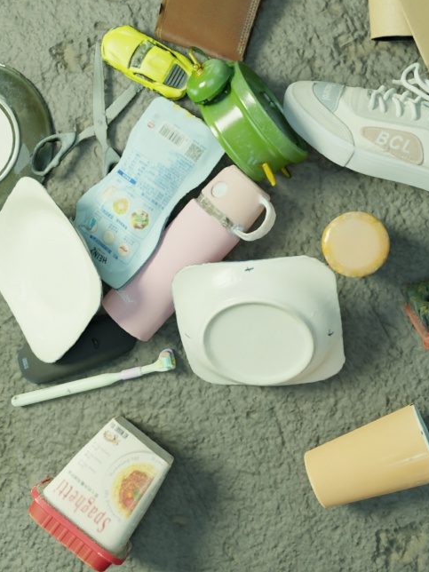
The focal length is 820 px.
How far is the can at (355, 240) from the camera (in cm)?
77.3
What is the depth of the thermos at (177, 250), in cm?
83.3
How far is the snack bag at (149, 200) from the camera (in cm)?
83.8
